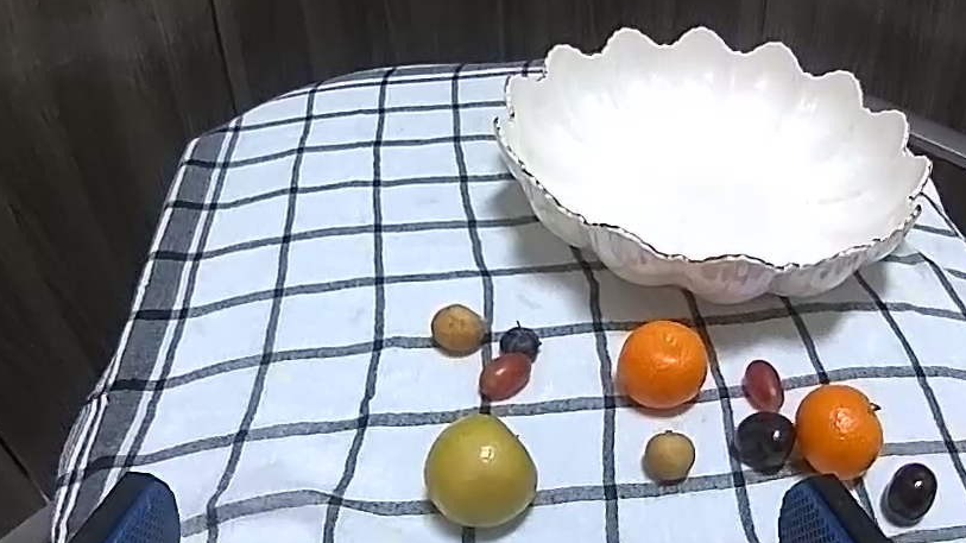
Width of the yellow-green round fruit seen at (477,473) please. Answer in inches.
1.8 in
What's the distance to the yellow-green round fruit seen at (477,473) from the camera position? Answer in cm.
28.2 cm
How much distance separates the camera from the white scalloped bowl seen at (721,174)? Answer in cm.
50.1 cm
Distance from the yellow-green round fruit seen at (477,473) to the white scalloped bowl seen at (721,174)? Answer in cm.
31.8 cm
